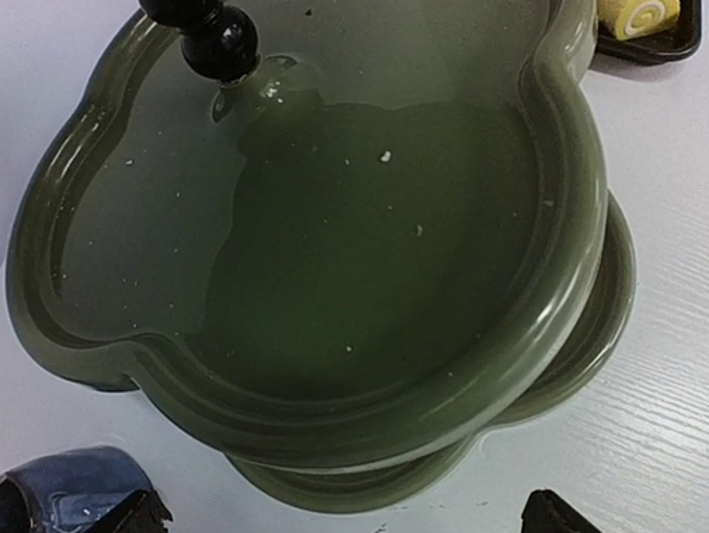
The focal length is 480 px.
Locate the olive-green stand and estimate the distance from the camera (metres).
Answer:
(569, 270), 0.088 metres

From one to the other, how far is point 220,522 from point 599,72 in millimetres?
364

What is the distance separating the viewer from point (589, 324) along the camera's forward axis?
212 mm

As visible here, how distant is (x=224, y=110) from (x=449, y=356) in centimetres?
11.4

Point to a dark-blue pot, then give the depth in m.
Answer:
(46,502), 0.190 m

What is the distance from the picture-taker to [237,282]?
129 mm

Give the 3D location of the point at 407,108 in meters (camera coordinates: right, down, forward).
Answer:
(0.015, -0.045, 0.132)

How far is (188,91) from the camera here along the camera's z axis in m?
0.175

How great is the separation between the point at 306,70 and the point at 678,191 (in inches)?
8.53

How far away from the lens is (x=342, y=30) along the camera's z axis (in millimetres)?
159

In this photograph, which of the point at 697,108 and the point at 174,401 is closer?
the point at 174,401

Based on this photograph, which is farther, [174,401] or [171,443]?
[171,443]

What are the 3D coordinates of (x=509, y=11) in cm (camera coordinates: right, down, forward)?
(5.1, -8.3, 13.6)

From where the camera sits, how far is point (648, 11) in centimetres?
24.9

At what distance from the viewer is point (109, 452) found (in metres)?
0.261

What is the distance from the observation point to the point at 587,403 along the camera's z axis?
0.680 ft

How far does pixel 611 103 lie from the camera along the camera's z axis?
10.26 inches

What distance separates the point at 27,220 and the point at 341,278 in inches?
5.65

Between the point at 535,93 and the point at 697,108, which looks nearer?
the point at 535,93
